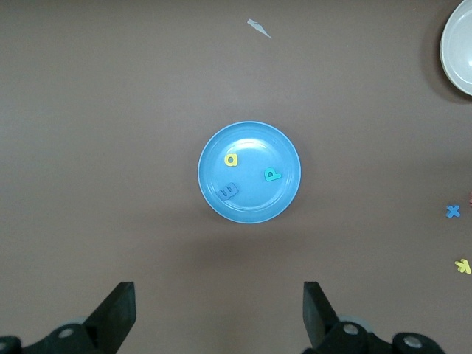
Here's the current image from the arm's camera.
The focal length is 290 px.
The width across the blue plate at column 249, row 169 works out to 195 millimetres.
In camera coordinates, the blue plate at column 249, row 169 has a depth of 565 millimetres.
